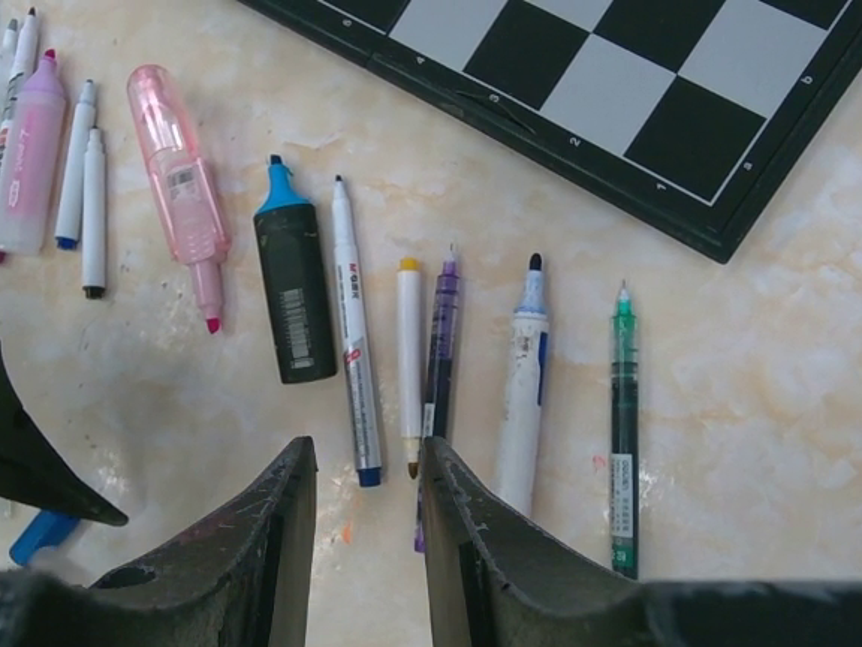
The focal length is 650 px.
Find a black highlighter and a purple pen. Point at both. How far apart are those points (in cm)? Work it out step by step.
Black highlighter: pixel (286, 231), depth: about 27.1 cm
Purple pen: pixel (436, 411), depth: about 25.6 cm
Offset across the image: about 9.6 cm
Depth offset = 27.1 - 25.6 = 1.5 cm
Straight-line distance = sqrt(offset across the image^2 + depth offset^2) = sqrt(9.6^2 + 1.5^2) = 9.7 cm
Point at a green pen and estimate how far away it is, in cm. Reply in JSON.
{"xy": [626, 321], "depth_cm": 24.4}
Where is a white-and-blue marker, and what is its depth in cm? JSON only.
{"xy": [529, 330], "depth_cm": 24.5}
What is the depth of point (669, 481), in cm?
24.1
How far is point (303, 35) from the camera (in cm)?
27.6
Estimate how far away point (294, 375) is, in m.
0.268
